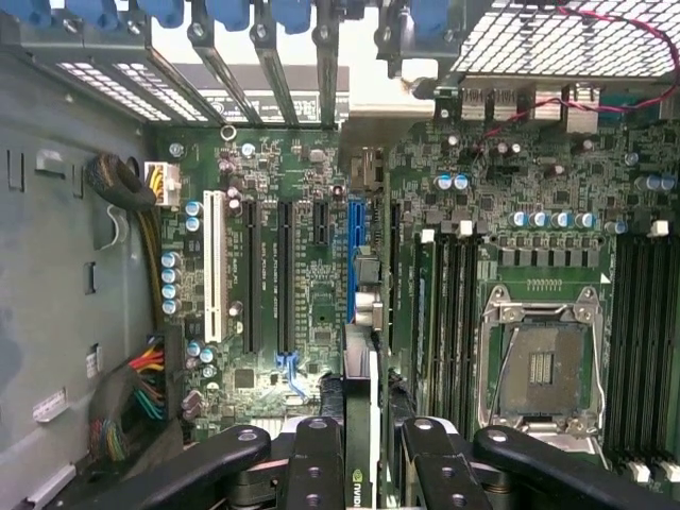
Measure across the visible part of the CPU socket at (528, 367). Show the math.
Real span ~ 7.5 cm
Edge pixels: (478, 367), (599, 369)
Apparent span = sqrt((599 - 478)**2 + (369 - 367)**2) = 121 px
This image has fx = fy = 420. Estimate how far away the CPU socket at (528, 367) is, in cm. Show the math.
Distance = focal length * real span / apparent span = 420 * 7.5 / 121 = 26.0 cm
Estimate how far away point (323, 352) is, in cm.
25.3
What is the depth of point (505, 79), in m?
0.211
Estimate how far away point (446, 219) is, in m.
0.248
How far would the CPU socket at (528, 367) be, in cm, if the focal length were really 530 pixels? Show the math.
Distance = focal length * real span / apparent span = 530 * 7.5 / 121 = 32.9 cm
